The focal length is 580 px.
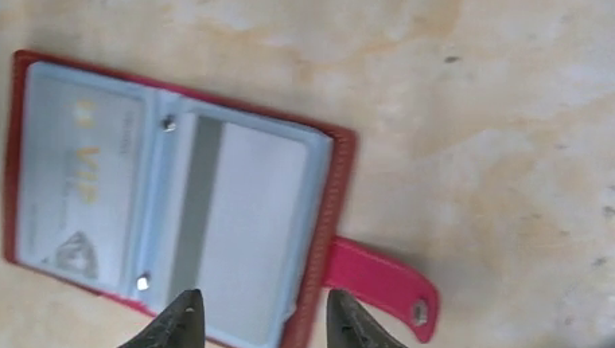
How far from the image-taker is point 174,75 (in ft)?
0.79

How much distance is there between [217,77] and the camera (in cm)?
23.5

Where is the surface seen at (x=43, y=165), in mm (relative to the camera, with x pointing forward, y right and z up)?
(256, -118, 4)

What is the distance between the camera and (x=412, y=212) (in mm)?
218

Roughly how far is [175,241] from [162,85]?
0.214 feet

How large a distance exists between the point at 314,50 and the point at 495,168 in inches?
3.09

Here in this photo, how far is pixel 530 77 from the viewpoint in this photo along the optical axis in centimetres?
19.9

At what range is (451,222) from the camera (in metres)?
0.21

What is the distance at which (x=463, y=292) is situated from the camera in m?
0.22

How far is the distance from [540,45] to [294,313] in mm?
132

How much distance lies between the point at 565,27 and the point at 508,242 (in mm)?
74

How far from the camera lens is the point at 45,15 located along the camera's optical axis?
257mm

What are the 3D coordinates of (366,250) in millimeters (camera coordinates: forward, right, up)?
(223, 22, -30)

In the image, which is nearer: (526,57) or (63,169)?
(526,57)

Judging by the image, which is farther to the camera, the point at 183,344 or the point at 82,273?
the point at 82,273

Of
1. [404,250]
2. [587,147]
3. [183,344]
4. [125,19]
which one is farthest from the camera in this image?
[125,19]

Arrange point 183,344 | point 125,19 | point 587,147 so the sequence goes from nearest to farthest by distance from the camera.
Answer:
point 183,344 → point 587,147 → point 125,19

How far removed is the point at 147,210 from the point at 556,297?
6.40 inches

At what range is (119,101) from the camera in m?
0.24

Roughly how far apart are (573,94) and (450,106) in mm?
39

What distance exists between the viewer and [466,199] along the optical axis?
211 millimetres

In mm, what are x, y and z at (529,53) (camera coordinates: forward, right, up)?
(198, 73, 40)

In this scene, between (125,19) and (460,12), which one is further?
(125,19)
